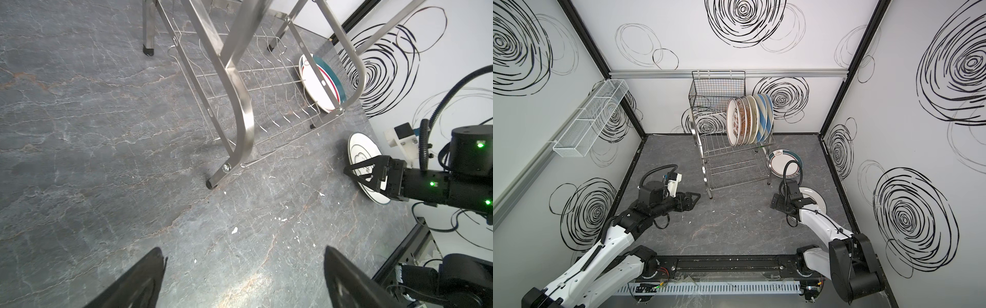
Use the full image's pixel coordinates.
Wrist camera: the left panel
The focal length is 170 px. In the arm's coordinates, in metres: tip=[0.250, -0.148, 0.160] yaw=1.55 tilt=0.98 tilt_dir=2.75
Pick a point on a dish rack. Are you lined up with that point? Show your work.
Dish rack: at (236, 80)
Going straight down, the gripper lands at: (183, 247)
Error right in the picture: about -0.005 m (as if seen from straight overhead; perspective puts the point's pixel right of the landing spot)
Error up in the picture: about 0.121 m
Picture right, in the arm's axes = (cos(yaw), sin(yaw)) = (cos(1.55), sin(1.55)) = (0.021, 1.000)
Picture up, in the arm's axes = (-sin(yaw), cos(yaw)) = (-1.000, 0.021)
Move = error right * picture right + error up * picture up = -0.005 * (0.021, 1.000) + 0.121 * (-1.000, 0.021) = (-0.121, -0.002) m
Goal = tip + move = (0.250, -0.148) + (-0.121, -0.002) = (0.129, -0.150) m
Distance to move = sqrt((-0.121)^2 + (-0.002)^2) = 0.121 m
Lined up (within 0.02 m)? 0.121 >= 0.02, so no
